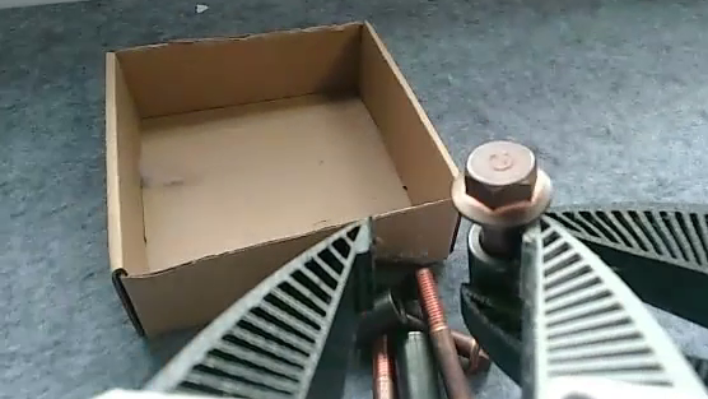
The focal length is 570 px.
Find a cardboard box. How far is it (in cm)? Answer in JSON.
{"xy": [252, 144], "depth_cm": 33.1}
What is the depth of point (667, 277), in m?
0.128
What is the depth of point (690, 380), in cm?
7.9
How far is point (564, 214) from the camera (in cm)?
14.4
